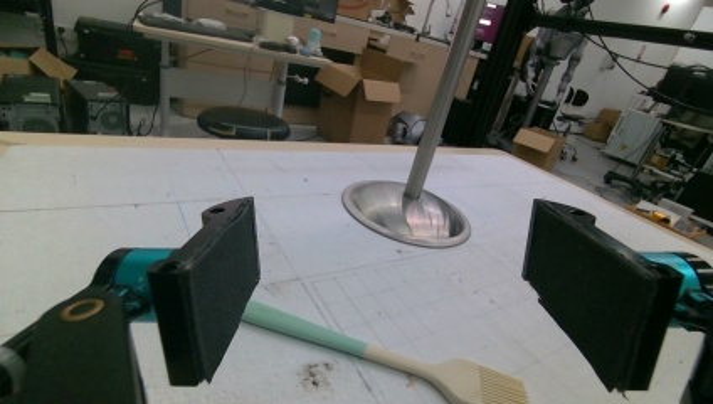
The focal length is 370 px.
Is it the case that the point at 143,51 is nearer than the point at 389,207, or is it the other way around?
the point at 389,207

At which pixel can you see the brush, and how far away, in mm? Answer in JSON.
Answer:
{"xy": [379, 354], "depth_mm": 227}

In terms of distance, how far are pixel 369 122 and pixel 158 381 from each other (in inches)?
92.04

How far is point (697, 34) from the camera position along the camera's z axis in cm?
94.3

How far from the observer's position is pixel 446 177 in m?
0.558

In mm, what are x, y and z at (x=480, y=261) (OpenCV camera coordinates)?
(120, 58, 356)

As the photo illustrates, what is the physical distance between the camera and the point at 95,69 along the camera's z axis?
2236 mm

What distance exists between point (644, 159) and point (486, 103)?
277.6cm

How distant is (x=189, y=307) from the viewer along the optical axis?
6.4 centimetres

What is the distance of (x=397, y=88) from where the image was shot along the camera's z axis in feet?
7.684

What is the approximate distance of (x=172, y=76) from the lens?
189.4cm

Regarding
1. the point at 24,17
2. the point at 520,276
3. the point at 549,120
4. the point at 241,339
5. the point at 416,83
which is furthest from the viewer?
the point at 549,120

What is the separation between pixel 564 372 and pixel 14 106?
1611 millimetres

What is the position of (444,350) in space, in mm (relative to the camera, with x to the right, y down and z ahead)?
(58, 99, 242)

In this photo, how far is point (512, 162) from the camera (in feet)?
2.407

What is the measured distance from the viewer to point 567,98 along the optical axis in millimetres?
3836

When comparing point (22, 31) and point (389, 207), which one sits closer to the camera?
point (389, 207)

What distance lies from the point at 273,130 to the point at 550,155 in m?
2.460
